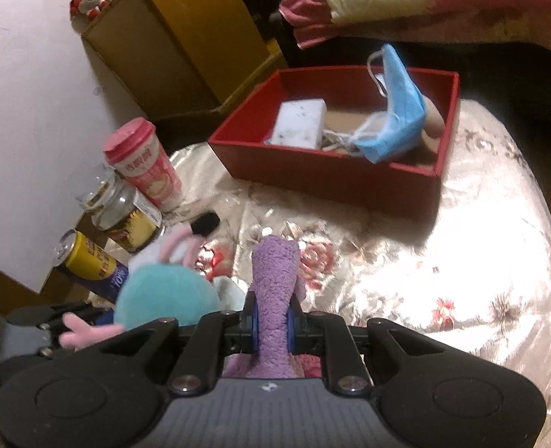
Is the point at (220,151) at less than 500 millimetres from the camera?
yes

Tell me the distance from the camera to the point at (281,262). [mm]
132 millimetres

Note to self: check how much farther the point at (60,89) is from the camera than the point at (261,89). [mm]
326 millimetres

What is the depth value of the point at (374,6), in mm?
326 millimetres

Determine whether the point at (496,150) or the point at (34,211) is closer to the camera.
the point at (496,150)

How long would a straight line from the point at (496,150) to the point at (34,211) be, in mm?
1235 millimetres

